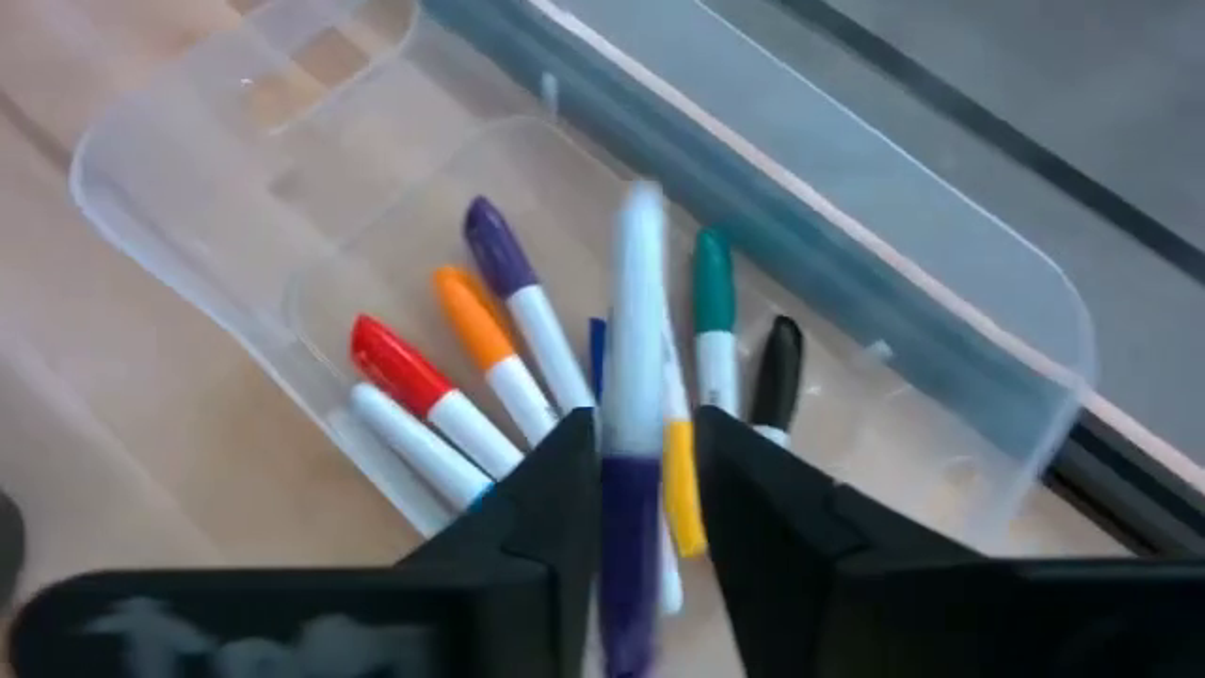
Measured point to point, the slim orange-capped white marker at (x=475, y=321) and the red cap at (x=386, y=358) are one inch apart.
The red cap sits eight inches from the camera.
